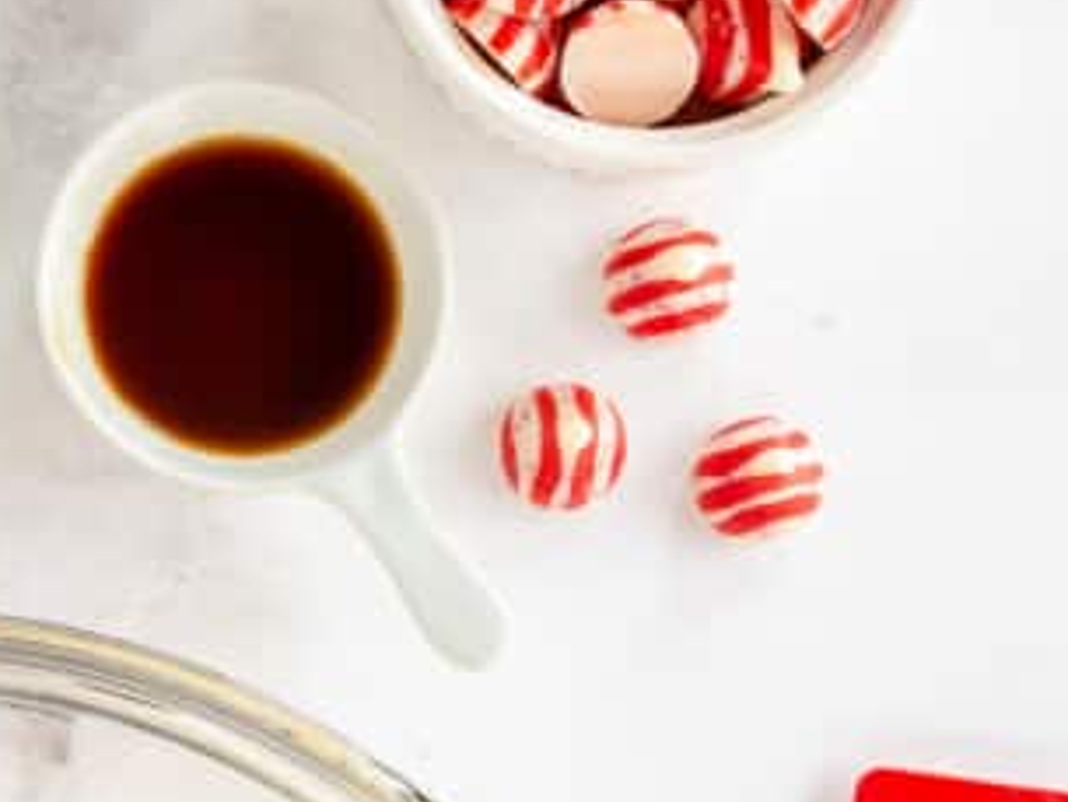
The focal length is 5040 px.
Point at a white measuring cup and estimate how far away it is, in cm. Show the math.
Pixel: (358, 432)
Opposite edges: (134, 117), (481, 660)
Apparent span = √((481 - 134)² + (660 - 117)²) = 644 px
Physical span ≈ 10.5 cm
Depth = focal length × physical span / apparent span = 5040 × 10.5 / 644 = 82.2 cm
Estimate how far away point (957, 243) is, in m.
0.847
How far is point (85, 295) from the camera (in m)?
0.830
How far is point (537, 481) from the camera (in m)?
0.823
